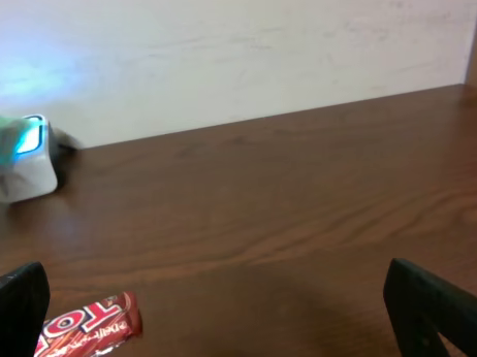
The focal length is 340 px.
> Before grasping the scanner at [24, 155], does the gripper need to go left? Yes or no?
Yes.
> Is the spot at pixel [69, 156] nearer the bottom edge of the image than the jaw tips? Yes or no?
No.
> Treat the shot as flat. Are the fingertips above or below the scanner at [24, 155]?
Below.
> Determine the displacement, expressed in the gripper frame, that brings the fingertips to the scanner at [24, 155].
26.0cm to the left / 10.1cm down / 35.2cm forward.
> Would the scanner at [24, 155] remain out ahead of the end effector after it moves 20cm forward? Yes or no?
Yes.
